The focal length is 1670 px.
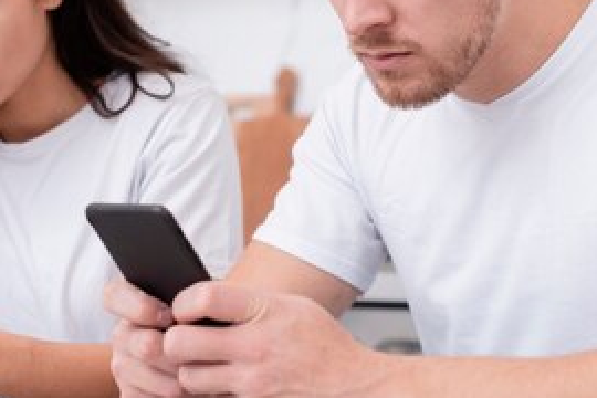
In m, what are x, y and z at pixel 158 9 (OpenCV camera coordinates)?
(-0.34, -0.46, 4.05)

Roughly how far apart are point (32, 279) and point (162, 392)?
0.72 metres

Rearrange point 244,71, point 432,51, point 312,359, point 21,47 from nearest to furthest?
point 312,359
point 432,51
point 21,47
point 244,71

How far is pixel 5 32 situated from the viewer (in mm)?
1994

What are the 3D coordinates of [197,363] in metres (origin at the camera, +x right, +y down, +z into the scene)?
(-0.07, 0.12, 1.24)

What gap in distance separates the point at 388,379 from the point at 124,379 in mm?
285

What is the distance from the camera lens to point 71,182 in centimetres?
204

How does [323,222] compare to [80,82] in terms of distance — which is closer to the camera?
[323,222]

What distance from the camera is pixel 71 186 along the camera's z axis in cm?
204

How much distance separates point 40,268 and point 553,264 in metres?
0.71

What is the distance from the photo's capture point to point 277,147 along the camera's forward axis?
328 cm

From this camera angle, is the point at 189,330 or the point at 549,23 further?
the point at 549,23

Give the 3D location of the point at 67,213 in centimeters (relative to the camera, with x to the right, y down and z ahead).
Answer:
(-28, 2, 203)

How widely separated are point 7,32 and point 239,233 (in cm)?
37

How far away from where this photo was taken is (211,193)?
1972 millimetres

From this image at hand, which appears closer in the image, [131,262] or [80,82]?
[131,262]

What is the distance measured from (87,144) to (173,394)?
2.50ft

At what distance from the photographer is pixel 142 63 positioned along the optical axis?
2.12m

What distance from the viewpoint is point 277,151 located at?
3.28 metres

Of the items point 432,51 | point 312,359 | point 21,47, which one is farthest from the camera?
point 21,47

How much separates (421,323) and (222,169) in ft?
1.30

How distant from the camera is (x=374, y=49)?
148 centimetres

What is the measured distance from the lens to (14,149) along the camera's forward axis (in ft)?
6.85
